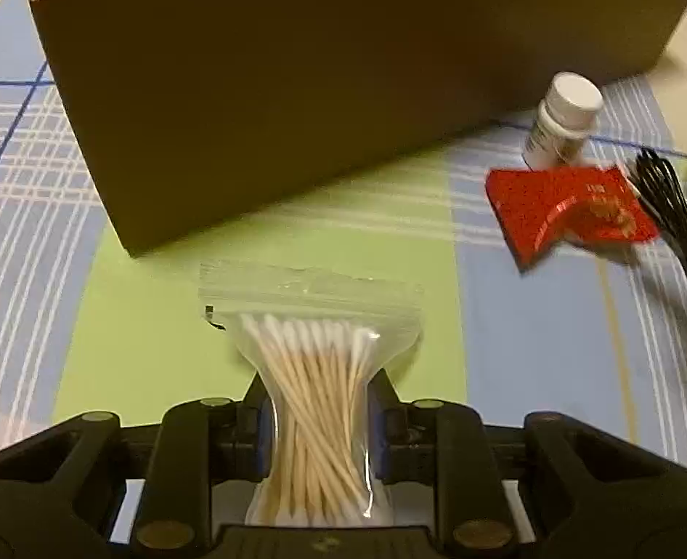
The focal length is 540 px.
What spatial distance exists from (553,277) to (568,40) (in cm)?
11.4

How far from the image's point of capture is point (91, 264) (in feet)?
0.658

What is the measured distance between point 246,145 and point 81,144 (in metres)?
0.060

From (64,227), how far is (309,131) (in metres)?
0.112

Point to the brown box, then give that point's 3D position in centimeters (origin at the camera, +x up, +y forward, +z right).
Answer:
(340,78), at (6.9, 17.7, -0.1)

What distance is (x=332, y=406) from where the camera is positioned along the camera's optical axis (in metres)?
0.137

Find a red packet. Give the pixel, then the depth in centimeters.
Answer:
(572, 216), 20.6 centimeters

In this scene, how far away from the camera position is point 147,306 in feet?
0.641

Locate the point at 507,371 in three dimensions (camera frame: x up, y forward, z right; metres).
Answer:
(-0.035, 0.197, 0.062)

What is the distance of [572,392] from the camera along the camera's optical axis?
0.195 m

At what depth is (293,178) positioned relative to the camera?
0.214m

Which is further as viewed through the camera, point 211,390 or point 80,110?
point 211,390

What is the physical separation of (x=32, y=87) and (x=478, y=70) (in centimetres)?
23.0

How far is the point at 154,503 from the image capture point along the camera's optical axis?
0.069m

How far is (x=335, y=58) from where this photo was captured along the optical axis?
6.58 inches

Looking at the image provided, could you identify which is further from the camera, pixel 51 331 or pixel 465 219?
pixel 465 219

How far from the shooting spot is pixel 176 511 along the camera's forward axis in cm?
6.7

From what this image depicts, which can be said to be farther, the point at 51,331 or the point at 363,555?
the point at 51,331

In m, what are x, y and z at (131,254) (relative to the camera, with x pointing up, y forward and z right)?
(0.009, 0.203, -0.084)

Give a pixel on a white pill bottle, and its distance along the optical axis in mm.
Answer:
(561, 121), 222 mm
